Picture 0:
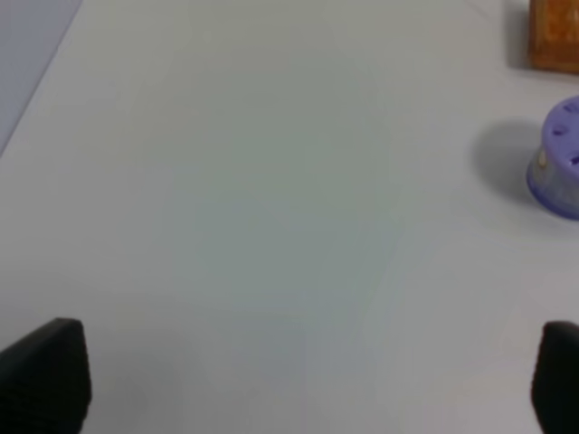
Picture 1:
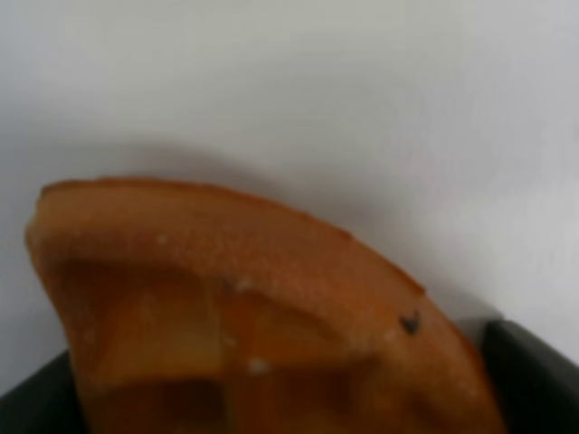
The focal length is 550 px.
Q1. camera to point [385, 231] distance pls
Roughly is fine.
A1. roughly 11 cm

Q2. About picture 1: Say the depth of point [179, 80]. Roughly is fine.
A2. roughly 10 cm

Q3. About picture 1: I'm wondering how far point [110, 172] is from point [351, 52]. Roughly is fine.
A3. roughly 5 cm

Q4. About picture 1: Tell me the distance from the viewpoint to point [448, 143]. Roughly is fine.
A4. roughly 10 cm

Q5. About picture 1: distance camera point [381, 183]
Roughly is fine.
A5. roughly 11 cm

